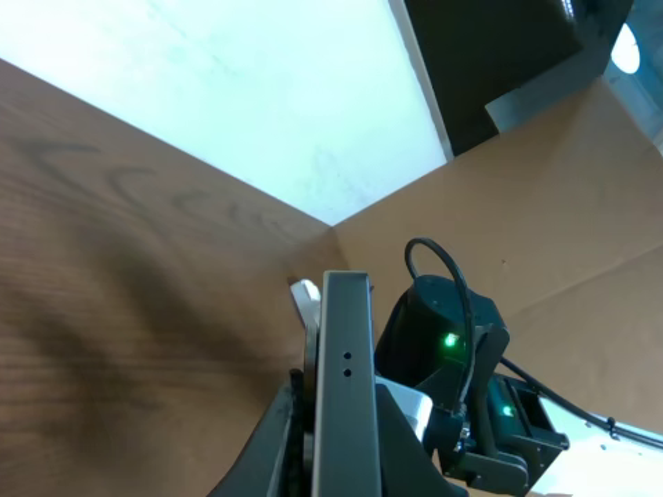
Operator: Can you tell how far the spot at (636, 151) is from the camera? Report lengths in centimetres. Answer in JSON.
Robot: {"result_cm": 97.9}
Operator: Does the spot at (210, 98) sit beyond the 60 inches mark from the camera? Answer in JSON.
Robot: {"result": false}
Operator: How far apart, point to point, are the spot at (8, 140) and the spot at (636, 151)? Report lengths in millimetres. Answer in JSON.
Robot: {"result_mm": 1136}
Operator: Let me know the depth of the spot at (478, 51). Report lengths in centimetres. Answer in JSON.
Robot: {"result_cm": 79.5}
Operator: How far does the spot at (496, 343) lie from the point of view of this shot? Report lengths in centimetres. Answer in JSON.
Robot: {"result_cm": 28.4}
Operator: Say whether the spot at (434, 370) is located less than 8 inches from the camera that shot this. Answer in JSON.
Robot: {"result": false}
